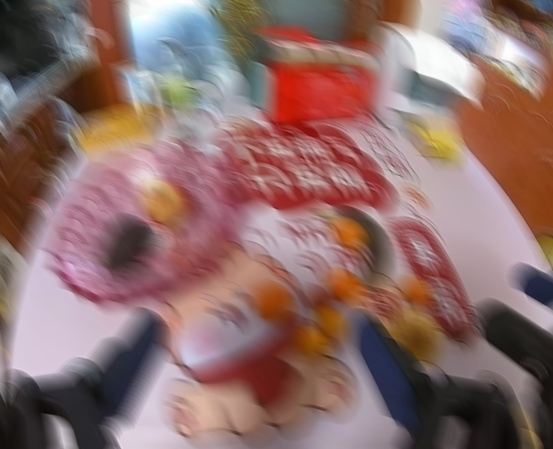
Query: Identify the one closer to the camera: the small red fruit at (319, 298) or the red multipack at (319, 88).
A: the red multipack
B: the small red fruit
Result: B: the small red fruit
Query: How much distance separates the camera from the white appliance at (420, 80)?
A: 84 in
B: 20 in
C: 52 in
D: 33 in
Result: B: 20 in
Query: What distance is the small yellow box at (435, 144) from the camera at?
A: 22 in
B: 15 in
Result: A: 22 in
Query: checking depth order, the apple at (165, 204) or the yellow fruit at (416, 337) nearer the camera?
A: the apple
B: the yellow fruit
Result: B: the yellow fruit
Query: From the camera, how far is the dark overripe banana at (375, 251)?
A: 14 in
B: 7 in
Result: A: 14 in
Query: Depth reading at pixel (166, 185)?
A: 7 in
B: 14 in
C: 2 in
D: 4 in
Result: B: 14 in
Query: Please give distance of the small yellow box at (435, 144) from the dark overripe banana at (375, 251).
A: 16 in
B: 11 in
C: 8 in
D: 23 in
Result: A: 16 in
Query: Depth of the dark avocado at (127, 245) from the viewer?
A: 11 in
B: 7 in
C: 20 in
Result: A: 11 in
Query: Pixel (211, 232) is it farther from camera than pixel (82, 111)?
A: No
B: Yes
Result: A: No
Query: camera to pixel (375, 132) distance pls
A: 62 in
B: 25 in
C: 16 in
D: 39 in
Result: B: 25 in
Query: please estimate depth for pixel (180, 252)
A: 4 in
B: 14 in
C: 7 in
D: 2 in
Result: B: 14 in
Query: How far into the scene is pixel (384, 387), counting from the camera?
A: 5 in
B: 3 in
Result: B: 3 in
